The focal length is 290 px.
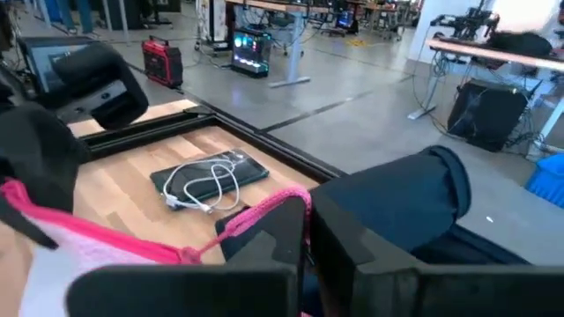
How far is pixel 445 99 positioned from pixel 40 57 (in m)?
3.731

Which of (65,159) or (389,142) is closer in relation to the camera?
(65,159)

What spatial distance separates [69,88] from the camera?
7.81 inches

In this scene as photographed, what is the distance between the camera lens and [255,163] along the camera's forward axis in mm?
561

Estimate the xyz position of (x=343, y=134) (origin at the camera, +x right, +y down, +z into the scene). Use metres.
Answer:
(0.519, -0.191, 2.361)

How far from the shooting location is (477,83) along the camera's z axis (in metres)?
2.359

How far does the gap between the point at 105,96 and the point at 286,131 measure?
2100 mm

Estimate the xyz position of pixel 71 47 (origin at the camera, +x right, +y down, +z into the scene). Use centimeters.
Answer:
(-157.6, -83.0, 215.7)

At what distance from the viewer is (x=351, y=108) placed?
9.370ft

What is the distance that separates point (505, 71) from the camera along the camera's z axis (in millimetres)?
2324

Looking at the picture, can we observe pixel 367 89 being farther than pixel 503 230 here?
Yes

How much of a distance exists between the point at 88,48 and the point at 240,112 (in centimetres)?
235.9

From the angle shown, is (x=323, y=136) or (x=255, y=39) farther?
(x=255, y=39)

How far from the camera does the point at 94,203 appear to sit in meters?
0.436

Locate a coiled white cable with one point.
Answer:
[202,190]

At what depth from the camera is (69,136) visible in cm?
19.8

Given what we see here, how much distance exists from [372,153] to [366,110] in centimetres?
87.4

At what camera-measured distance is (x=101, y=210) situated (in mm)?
425
